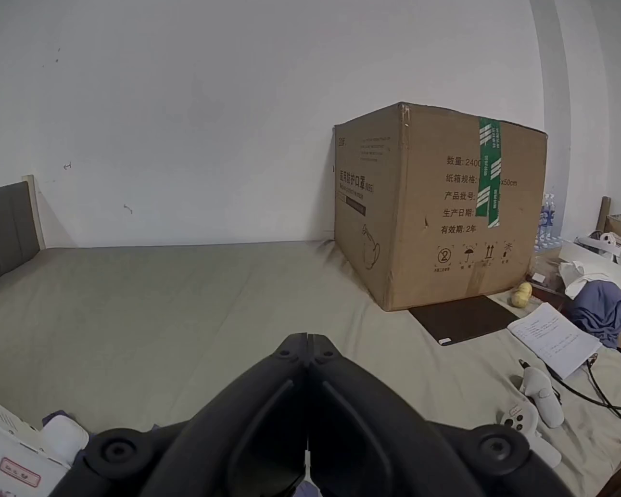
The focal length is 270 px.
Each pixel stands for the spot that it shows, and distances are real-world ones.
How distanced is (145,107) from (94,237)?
2.175 ft

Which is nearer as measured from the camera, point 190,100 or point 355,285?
point 355,285

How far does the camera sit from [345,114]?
106.5cm

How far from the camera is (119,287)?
0.71 metres

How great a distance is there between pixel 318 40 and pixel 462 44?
2.545 feet

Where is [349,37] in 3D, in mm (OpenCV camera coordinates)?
(176, -901, 939)

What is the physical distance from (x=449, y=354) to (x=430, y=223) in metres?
0.30

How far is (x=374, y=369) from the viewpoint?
467mm

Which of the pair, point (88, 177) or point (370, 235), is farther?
point (88, 177)

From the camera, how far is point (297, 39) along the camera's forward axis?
0.92 meters

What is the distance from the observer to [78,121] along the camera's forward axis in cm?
85.1

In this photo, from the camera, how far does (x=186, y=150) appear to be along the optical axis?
1.01 m

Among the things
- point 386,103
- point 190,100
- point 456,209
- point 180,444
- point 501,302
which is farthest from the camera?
point 386,103

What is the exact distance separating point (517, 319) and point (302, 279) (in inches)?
24.57

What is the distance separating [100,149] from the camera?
92.2 cm

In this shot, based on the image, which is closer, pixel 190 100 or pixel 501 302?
pixel 501 302

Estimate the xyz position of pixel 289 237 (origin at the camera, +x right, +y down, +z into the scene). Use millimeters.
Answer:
(-94, -47, 1214)

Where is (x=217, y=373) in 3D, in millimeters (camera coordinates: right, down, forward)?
(-166, 229, 448)

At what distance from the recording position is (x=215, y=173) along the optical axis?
3.487ft

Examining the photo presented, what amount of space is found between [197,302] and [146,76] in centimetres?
96.2

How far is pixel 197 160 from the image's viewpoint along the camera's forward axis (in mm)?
1031

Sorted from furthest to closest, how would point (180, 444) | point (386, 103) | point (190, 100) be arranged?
point (386, 103), point (190, 100), point (180, 444)

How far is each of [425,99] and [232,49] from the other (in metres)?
0.90
